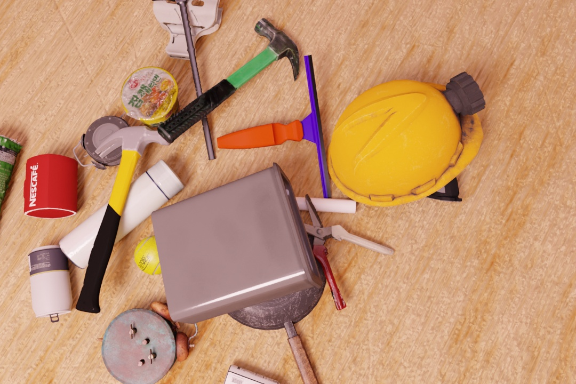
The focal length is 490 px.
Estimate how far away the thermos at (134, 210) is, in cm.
85.4
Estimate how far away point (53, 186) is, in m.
0.836
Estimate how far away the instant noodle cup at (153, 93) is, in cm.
87.3
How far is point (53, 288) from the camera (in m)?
0.805
